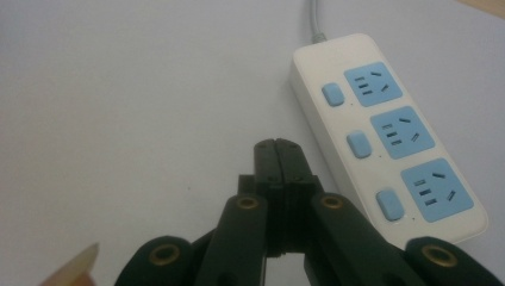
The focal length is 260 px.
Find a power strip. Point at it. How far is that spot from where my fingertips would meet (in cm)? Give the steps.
Where the fingertips would meet: at (272, 158), depth ≈ 11.2 cm
Power strip: at (397, 174), depth ≈ 16.6 cm
Ahead = object depth − fingertip depth = 16.6 − 11.2 = 5.4 cm
Right of the fingertips ≈ 8.4 cm
Down from the fingertips ≈ 1.4 cm
Total distance = √(ahead² + right² + down²) = √(5.4² + 8.4² + 1.4²) = 10.1 cm
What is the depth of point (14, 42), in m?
0.251
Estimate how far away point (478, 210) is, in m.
0.156
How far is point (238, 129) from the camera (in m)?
0.212
